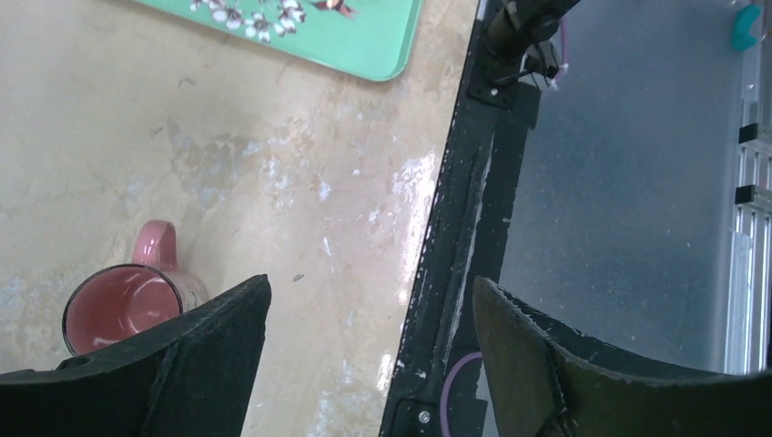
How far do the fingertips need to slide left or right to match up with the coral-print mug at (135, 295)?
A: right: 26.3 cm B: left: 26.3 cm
B
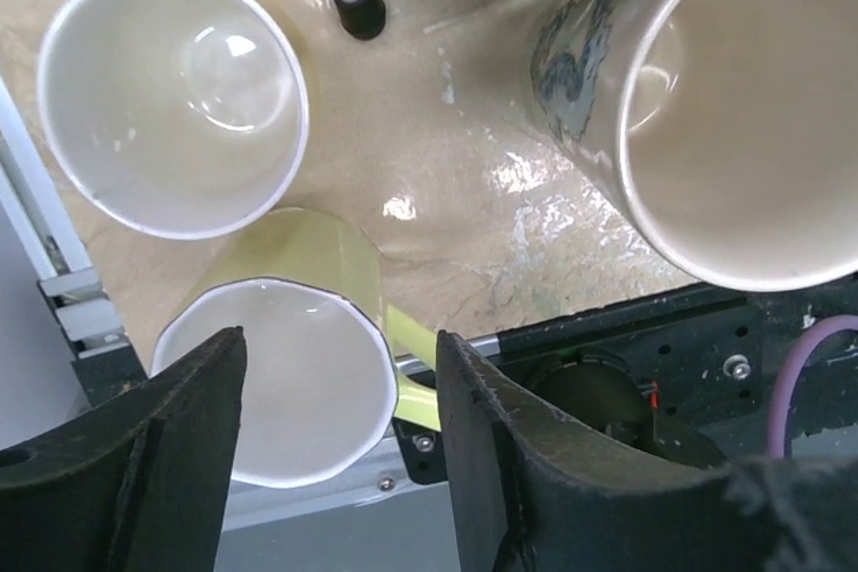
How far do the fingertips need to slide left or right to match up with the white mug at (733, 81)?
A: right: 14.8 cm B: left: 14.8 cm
A
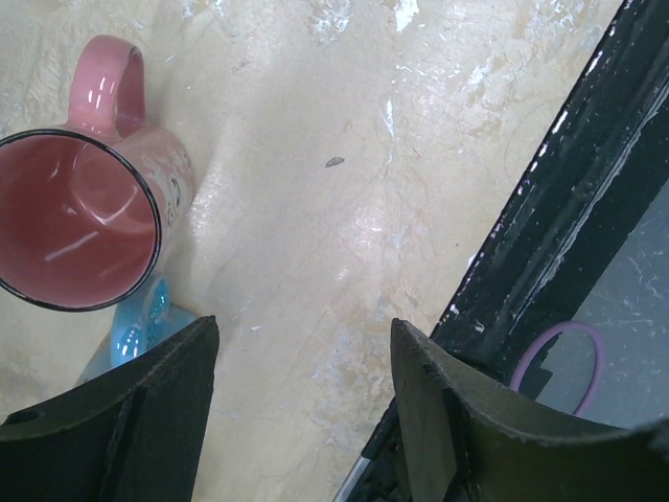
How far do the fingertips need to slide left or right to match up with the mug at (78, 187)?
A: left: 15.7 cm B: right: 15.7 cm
A
